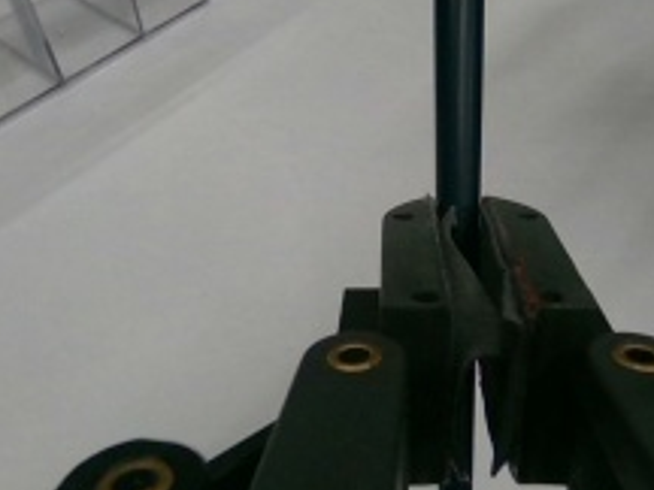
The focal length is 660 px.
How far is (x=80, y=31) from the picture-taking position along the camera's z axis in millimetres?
269

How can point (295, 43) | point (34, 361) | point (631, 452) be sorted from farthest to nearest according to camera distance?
1. point (295, 43)
2. point (34, 361)
3. point (631, 452)

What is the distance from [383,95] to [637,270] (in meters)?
0.124

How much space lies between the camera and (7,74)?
10.09 inches

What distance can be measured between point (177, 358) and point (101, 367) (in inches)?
0.86

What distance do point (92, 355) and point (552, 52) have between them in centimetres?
22.9

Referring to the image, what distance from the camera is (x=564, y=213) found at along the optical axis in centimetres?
23.5

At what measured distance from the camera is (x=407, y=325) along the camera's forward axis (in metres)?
0.076

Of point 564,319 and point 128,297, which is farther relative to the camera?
point 128,297

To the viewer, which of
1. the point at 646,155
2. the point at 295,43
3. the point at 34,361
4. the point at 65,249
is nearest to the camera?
the point at 34,361

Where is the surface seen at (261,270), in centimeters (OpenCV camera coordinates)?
(-2.1, 0.8, 22.2)

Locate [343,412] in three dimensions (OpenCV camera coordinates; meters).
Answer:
(0.002, 0.016, 0.064)

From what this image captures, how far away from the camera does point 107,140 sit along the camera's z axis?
0.260 meters

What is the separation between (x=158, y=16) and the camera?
0.296m

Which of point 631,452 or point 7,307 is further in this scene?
point 7,307

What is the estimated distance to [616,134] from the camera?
0.853ft

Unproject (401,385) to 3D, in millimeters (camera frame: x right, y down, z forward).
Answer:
(8, 14, 67)

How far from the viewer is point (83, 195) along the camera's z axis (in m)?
0.243

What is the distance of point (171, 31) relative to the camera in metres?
0.301

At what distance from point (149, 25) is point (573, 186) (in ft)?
0.636

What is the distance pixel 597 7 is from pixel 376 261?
0.637 feet

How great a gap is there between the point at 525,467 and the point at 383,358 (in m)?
0.025

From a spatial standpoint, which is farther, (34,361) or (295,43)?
(295,43)
